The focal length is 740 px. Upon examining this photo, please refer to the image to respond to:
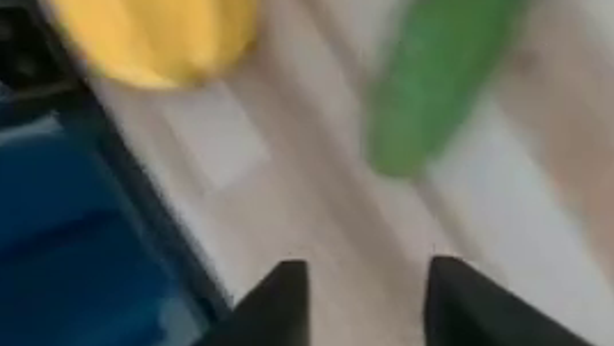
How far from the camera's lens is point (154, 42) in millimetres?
247

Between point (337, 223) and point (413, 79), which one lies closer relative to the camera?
point (413, 79)

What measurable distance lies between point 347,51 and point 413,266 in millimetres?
89

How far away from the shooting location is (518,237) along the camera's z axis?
0.28 metres

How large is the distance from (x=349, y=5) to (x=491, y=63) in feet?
0.20

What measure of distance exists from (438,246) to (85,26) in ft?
0.51

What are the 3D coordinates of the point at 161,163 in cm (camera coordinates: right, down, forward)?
(-6.4, -0.4, 32.5)

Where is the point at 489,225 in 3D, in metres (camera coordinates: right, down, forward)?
(0.068, 0.020, 0.279)

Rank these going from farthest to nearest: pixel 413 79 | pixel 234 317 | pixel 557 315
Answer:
pixel 557 315
pixel 413 79
pixel 234 317

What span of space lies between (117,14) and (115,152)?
0.10 m

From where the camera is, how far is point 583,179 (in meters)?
0.26

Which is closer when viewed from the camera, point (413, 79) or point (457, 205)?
point (413, 79)

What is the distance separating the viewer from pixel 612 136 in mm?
255

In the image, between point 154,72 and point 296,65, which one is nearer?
point 154,72

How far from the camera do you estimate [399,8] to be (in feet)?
0.88

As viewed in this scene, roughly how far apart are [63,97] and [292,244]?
0.11 metres

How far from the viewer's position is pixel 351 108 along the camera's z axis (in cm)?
28.6

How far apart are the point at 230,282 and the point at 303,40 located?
11.4 cm

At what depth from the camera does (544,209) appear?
0.887 feet

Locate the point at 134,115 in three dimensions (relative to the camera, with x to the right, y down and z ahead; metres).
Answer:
(-0.076, -0.025, 0.323)

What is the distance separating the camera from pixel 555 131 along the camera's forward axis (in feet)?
0.86

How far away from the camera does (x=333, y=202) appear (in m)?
0.30

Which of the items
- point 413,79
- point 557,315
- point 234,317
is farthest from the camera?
point 557,315
